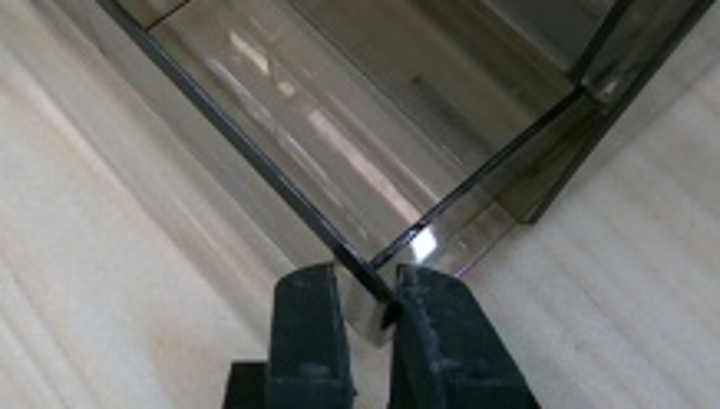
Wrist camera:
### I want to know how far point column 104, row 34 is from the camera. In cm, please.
Approximately 13.4 cm.

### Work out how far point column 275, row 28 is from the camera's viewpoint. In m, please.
It's roughly 0.153 m from the lens.

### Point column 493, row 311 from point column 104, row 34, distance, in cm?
8.9 cm or so.

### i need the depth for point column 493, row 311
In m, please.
0.133 m.

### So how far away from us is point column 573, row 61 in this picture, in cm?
I'd estimate 10.2 cm.

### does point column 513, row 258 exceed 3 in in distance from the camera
Yes.

